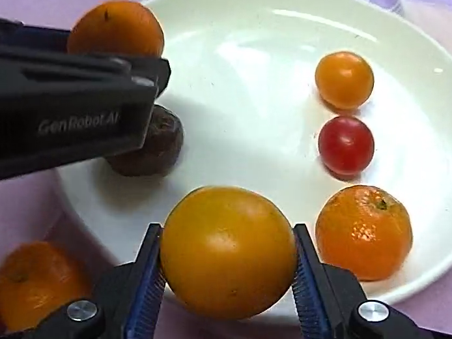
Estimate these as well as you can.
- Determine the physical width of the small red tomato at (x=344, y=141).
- approx. 31 millimetres
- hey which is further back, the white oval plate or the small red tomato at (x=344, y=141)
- the white oval plate
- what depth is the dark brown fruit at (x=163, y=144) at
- approx. 196 millimetres
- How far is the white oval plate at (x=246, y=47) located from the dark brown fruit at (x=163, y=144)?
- approx. 120 millimetres
